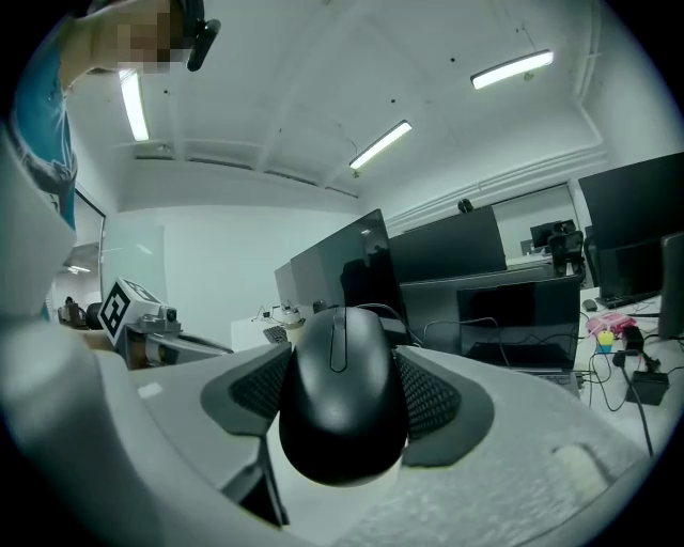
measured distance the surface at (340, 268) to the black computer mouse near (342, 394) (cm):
42
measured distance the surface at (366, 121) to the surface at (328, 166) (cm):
123
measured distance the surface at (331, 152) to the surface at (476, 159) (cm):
252
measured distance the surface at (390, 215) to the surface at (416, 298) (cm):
319
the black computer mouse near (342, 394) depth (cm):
6
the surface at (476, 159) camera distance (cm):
183
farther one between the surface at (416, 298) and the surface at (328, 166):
surface at (328, 166)
